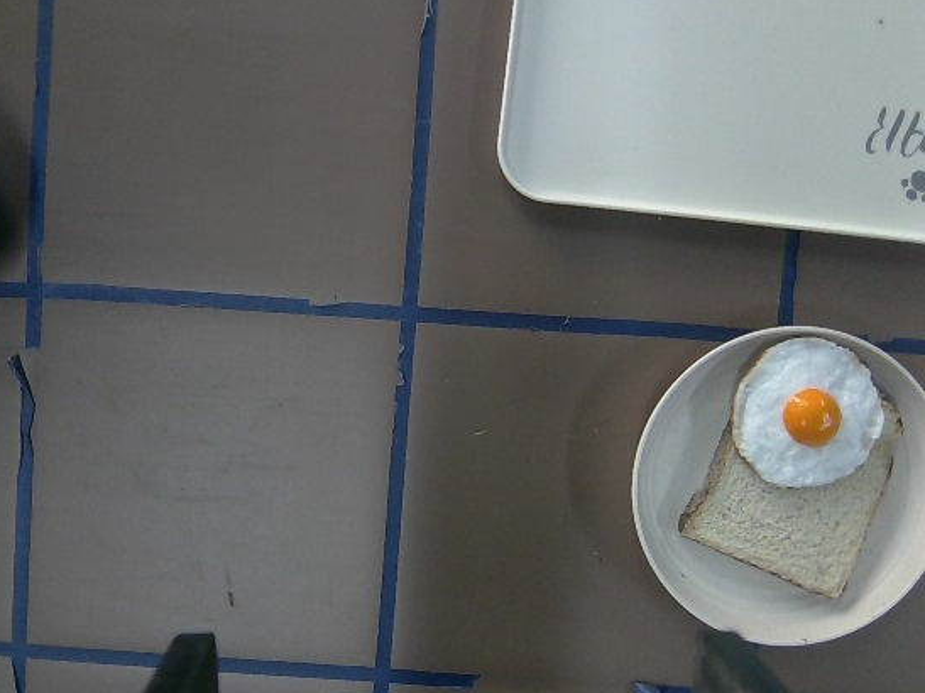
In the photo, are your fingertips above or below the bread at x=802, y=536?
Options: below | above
below
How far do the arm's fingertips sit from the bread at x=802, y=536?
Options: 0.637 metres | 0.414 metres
0.414 metres
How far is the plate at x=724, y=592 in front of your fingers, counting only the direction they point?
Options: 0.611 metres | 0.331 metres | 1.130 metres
0.331 metres
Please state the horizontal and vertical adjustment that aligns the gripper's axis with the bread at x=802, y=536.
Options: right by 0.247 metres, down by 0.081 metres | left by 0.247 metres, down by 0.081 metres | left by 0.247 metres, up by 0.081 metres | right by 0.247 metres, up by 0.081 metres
right by 0.247 metres, down by 0.081 metres
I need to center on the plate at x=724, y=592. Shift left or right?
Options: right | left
right
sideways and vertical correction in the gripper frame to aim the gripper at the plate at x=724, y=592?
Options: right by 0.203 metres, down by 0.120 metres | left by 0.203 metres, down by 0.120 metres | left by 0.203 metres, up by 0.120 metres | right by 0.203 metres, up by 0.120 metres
right by 0.203 metres, down by 0.120 metres
